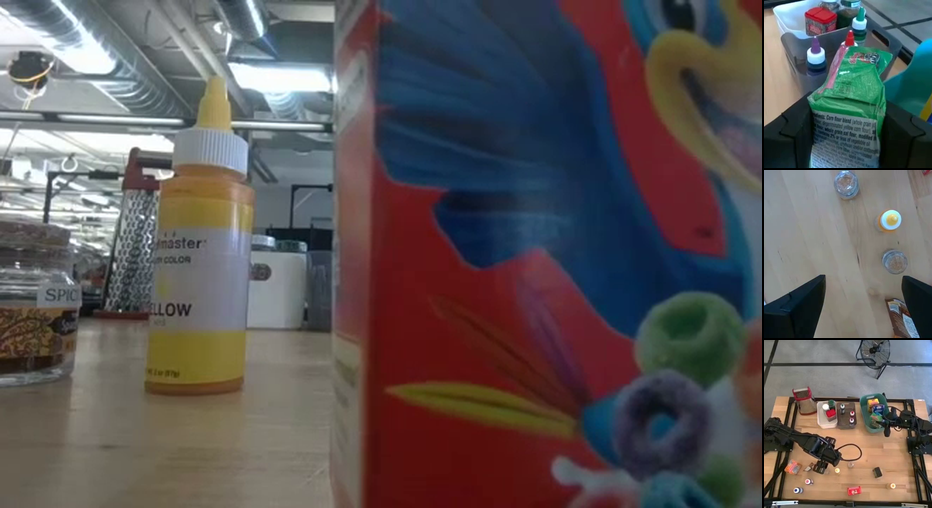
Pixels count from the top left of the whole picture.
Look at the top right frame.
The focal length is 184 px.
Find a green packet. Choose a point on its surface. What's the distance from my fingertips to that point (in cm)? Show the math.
Where the fingertips would meet: pixel (842, 99), depth ≈ 10.9 cm
Green packet: pixel (851, 90), depth ≈ 8.6 cm
Ahead = object depth − fingertip depth = 8.6 − 10.9 = -2.3 cm
Right of the fingertips ≈ 0.2 cm
Down from the fingertips ≈ -0.8 cm
Straight-line distance = √(ahead² + right² + down²) = √((-2.3)² + 0.2² + (-0.8)²) = 2.4 cm
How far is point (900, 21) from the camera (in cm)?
233.8
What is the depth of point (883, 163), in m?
0.08
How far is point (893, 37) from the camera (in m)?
0.34
